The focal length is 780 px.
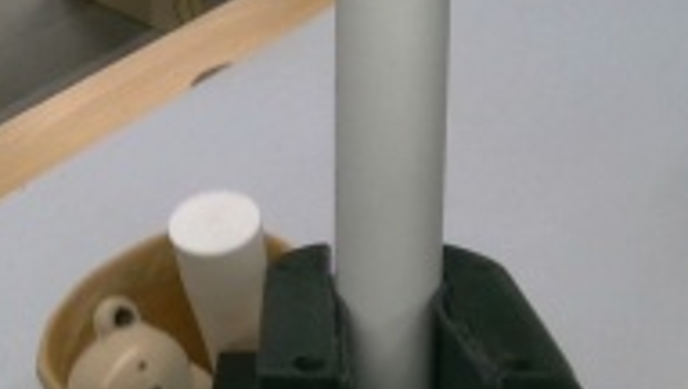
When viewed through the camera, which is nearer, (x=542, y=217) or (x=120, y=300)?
(x=120, y=300)

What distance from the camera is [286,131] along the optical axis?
0.405m

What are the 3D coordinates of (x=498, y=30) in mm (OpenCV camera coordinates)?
(88, -93, 466)

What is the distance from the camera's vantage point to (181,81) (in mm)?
492

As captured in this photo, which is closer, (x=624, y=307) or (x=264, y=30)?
(x=624, y=307)

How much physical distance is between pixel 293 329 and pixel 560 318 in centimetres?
23.2

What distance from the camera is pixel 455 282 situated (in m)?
0.096

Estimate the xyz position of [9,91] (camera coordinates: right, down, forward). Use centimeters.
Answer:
(-74.0, -22.5, 170.6)

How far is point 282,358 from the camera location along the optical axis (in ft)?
0.255

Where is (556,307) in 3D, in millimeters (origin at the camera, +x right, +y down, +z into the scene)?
(81, 44, 301)

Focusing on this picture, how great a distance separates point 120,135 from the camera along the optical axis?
1.357 ft

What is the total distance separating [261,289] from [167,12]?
1697 millimetres

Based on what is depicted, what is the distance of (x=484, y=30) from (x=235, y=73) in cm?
14.5

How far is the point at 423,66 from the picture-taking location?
0.282 ft

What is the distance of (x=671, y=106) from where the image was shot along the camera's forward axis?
39.7 cm

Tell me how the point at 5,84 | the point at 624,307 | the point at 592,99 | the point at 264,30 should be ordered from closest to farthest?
the point at 624,307 < the point at 592,99 < the point at 264,30 < the point at 5,84

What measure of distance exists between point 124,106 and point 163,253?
265 mm

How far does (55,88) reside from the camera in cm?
170.2

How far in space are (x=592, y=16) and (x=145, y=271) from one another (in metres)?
0.336

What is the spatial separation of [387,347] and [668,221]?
27.5cm

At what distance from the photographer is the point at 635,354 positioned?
281mm

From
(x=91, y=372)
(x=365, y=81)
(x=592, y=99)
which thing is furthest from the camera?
(x=592, y=99)

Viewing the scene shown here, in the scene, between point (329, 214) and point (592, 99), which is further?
point (592, 99)
